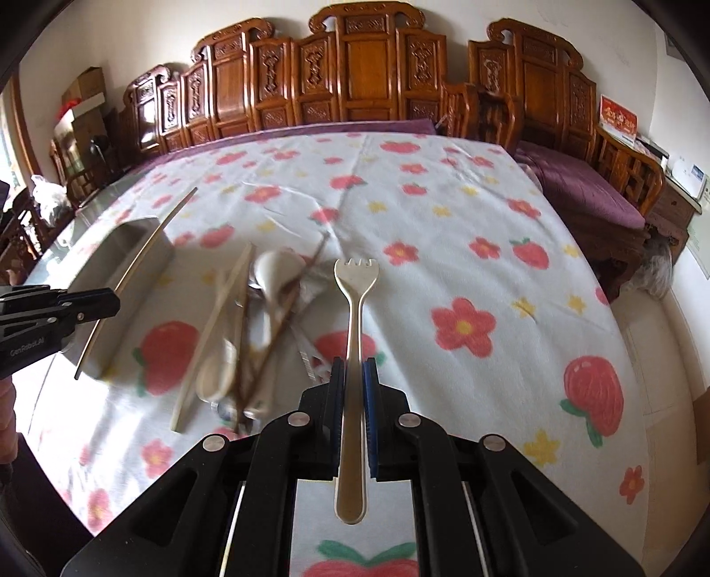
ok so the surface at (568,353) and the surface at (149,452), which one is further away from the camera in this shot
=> surface at (568,353)
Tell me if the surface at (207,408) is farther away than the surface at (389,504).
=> yes
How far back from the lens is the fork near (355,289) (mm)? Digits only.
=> 149
